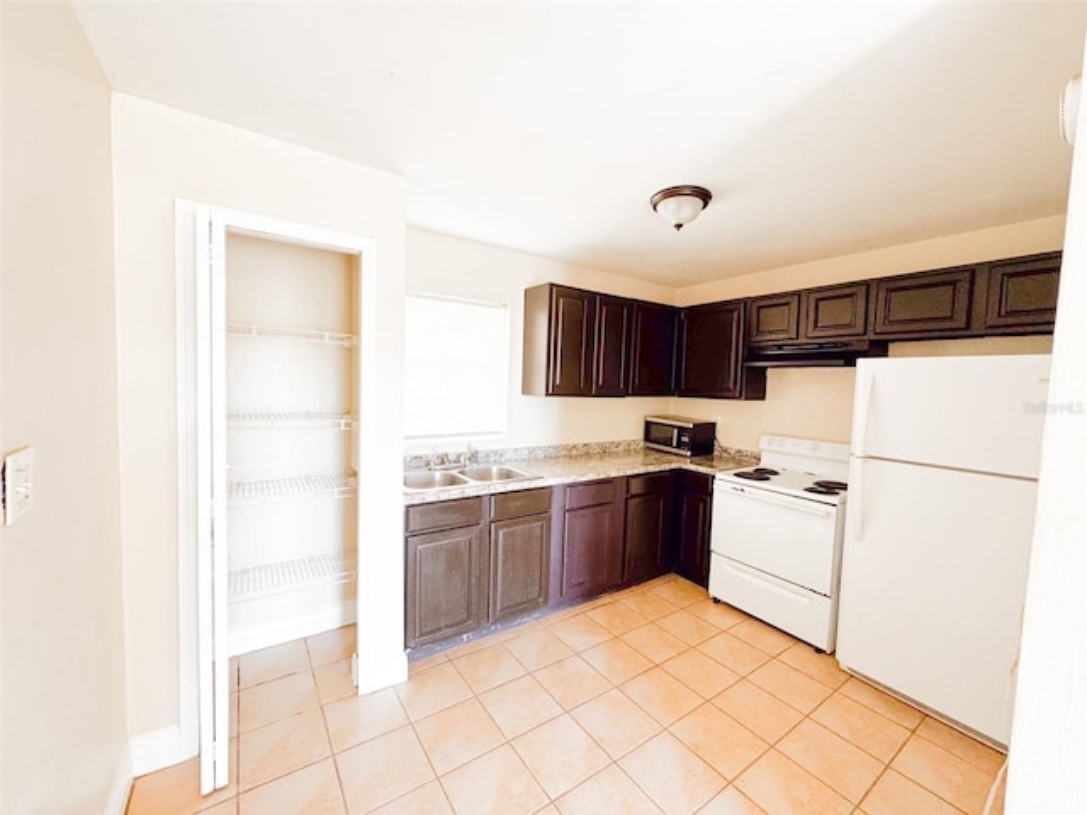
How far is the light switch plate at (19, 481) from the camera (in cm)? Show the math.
Edges: (13, 450), (13, 523)
Real size ≈ 14.6 cm
Apparent size = 523 - 450 = 73 px
Focal length ≈ 440 px
Depth = focal length · real size / apparent size = 440 · 14.6 / 73 = 88.0 cm
